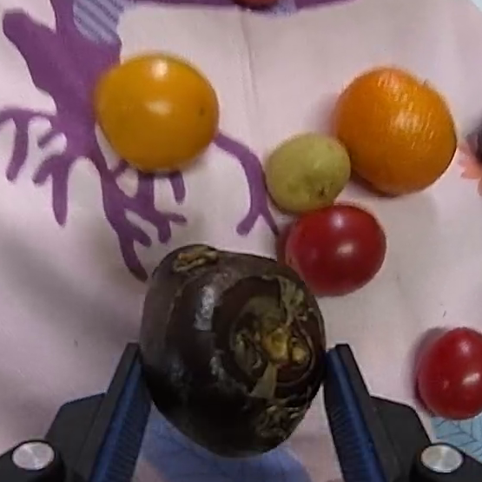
Is a gripper opening of 0.079 meters wide enough to fit around the yellow-orange tomato @ (x=155, y=109)? (yes/no)
yes
left or right: which way should the yellow-orange tomato @ (x=155, y=109) move to be centred horizontally in the shot?
right
